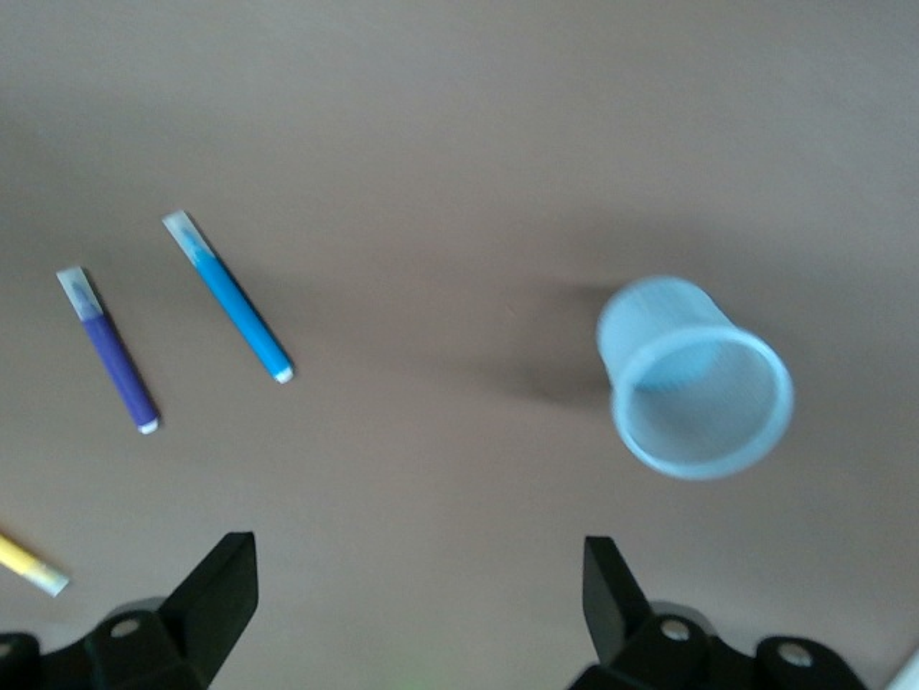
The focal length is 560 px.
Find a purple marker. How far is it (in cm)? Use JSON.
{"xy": [84, 301], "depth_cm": 39.3}
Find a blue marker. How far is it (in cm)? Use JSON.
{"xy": [180, 226], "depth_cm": 37.1}
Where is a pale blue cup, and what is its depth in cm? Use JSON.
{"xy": [704, 394], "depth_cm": 36.7}
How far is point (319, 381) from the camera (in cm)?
41.5
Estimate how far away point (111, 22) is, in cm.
32.7
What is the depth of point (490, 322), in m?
0.385
